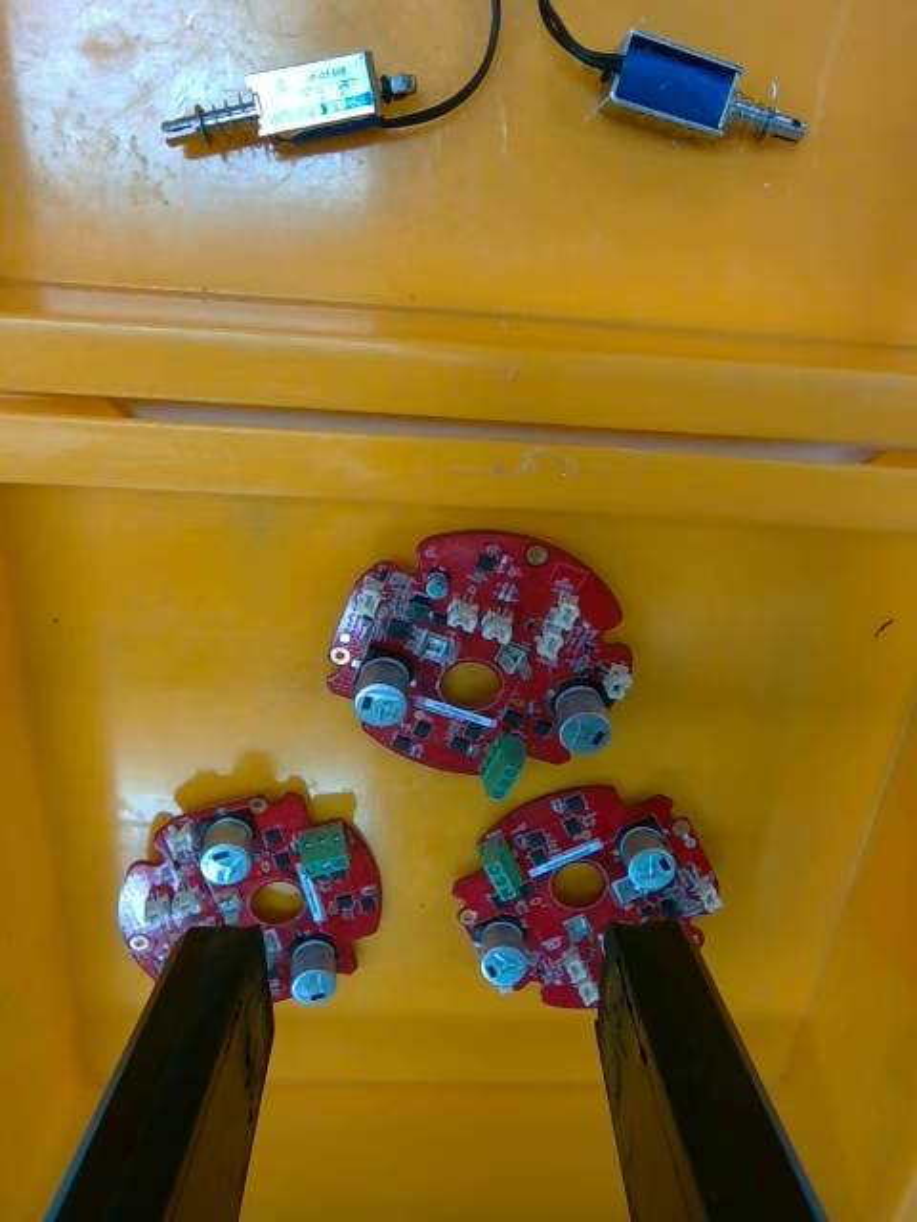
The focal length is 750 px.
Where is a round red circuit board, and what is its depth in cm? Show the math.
Location: (549, 617)
Edge pixels: (331, 652), (629, 652)
Span in the image = 629 - 331 = 298 px
Physical span ≈ 9.3 cm
Depth = focal length · physical span / span in the image = 750 · 9.3 / 298 = 23.4 cm
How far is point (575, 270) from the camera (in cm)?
20.5
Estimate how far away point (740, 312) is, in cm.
21.0
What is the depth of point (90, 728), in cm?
25.0
